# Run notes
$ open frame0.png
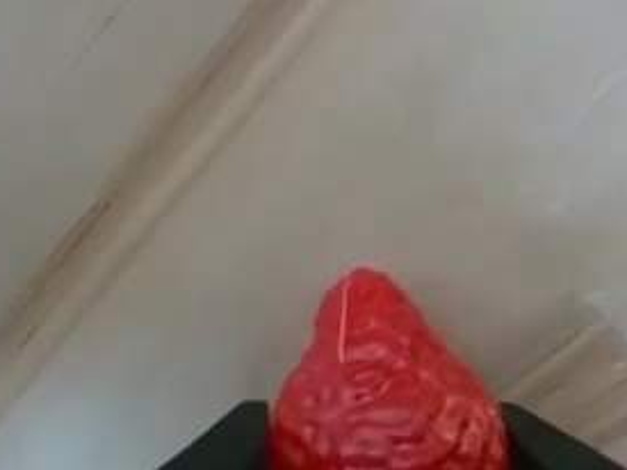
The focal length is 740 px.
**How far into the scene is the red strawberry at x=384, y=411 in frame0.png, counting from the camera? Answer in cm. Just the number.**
8.6

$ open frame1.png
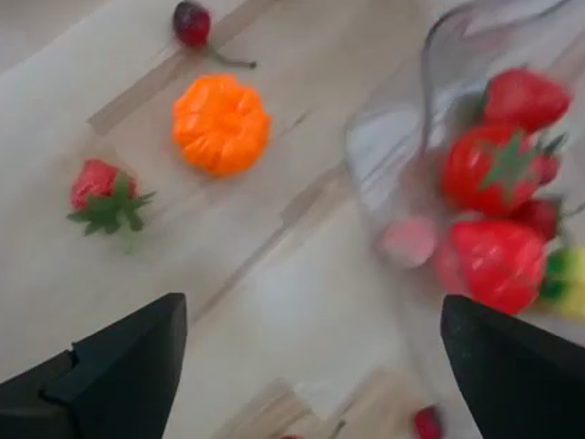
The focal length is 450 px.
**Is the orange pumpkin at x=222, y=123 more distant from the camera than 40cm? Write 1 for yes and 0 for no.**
0

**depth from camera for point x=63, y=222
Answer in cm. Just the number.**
23.3

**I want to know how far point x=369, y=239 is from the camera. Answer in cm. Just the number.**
28.7

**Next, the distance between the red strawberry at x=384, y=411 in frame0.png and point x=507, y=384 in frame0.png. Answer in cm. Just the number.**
3.5

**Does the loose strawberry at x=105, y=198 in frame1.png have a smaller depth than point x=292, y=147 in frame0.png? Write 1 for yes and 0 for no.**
0

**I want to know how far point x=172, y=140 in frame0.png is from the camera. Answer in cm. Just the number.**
10.0

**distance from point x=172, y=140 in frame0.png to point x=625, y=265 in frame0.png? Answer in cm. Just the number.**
6.8

